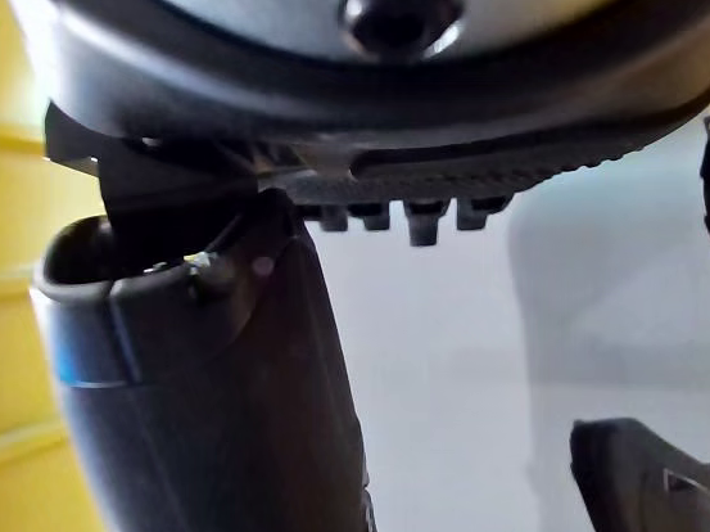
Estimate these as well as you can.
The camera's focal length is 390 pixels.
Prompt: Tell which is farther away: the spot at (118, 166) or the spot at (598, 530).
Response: The spot at (598, 530) is farther.

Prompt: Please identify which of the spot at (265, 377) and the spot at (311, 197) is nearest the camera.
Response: The spot at (265, 377) is closer to the camera.

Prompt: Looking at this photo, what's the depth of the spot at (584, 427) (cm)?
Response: Estimated at 12.7 cm.

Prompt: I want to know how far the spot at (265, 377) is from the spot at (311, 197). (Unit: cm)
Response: About 4.8 cm, straight-line.

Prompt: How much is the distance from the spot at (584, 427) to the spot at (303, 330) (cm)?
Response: Close to 11.2 cm.

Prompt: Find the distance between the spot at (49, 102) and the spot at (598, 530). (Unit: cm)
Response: Approximately 16.6 cm.

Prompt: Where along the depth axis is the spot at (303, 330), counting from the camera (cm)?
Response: Somewhere near 6.5 cm.

